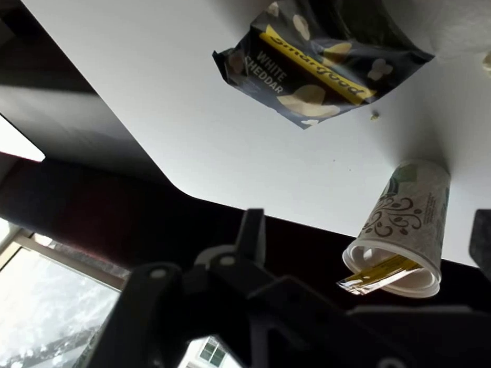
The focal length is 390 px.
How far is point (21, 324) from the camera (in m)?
2.09
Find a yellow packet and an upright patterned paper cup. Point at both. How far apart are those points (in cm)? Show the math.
Yellow packet: pixel (383, 273), depth ≈ 35.7 cm
Upright patterned paper cup: pixel (409, 210), depth ≈ 35.7 cm
Difference in the image plane ≈ 6.4 cm
Depth difference = 35.7 - 35.7 = 0.0 cm
Straight-line distance = sqrt(difference in the image plane^2 + depth difference^2) = sqrt(6.4^2 + 0.0^2) = 6.4 cm
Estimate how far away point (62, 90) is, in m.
1.27
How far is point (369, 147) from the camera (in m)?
0.42
